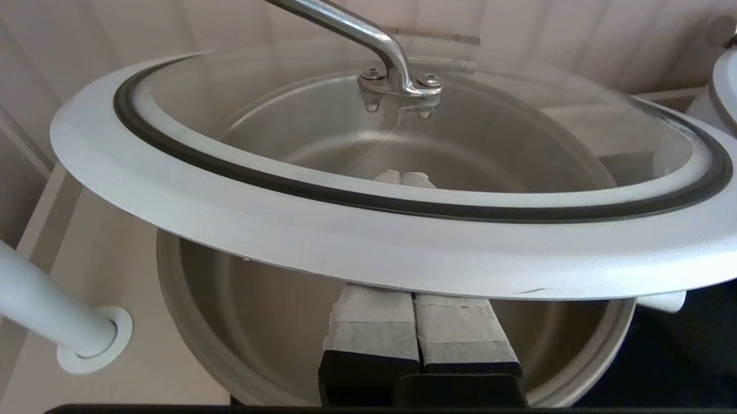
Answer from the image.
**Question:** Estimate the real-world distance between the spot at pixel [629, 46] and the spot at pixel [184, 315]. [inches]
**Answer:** Around 21.4 in, point to point.

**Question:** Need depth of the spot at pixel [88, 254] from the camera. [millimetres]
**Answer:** Depth: 373 mm.

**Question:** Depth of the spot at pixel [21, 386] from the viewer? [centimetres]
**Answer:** Roughly 29.3 cm from the viewpoint.

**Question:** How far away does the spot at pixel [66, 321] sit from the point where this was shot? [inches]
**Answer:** That's 10.9 in.

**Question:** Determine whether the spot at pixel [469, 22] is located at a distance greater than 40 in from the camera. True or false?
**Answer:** False

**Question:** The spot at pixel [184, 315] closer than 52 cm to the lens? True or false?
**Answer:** True

